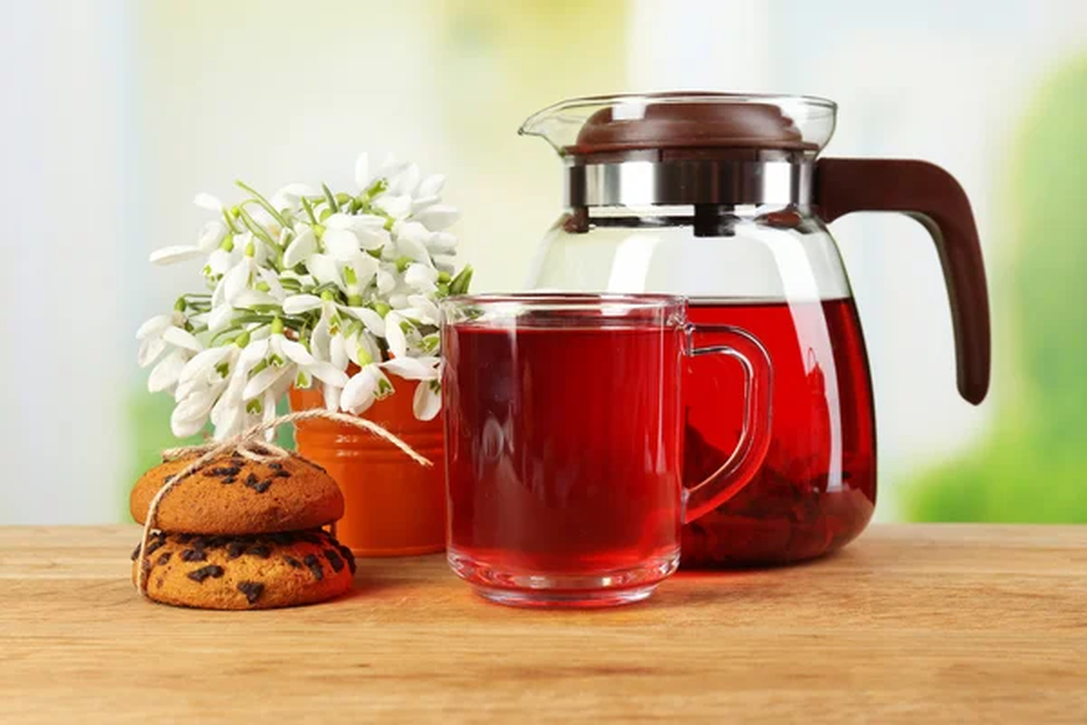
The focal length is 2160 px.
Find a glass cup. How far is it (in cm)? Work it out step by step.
Location: (578, 443)
Opposite edges: (517, 602), (636, 298)
Apparent size = sqrt((636 - 517)**2 + (602 - 298)**2) = 326 px
Physical size ~ 10.0 cm
Distance = focal length * physical size / apparent size = 2160 * 10.0 / 326 = 66.3 cm
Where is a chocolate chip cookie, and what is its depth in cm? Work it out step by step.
Location: (245, 570)
Opposite edges: (133, 570), (354, 568)
Apparent size = sqrt((354 - 133)**2 + (570 - 568)**2) = 221 px
Physical size ~ 6.9 cm
Distance = focal length * physical size / apparent size = 2160 * 6.9 / 221 = 67.4 cm
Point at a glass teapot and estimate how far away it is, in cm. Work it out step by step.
Location: (759, 281)
Opposite edges: (658, 96), (868, 517)
Apparent size = sqrt((868 - 658)**2 + (517 - 96)**2) = 470 px
Physical size ~ 15.7 cm
Distance = focal length * physical size / apparent size = 2160 * 15.7 / 470 = 72.2 cm
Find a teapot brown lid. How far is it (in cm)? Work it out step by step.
Location: (689, 127)
Opposite edges: (578, 133), (796, 125)
Apparent size = sqrt((796 - 578)**2 + (133 - 125)**2) = 218 px
Physical size ~ 7.1 cm
Distance = focal length * physical size / apparent size = 2160 * 7.1 / 218 = 70.3 cm
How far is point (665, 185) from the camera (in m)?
0.710
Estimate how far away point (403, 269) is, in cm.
74.7
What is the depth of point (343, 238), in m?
0.722
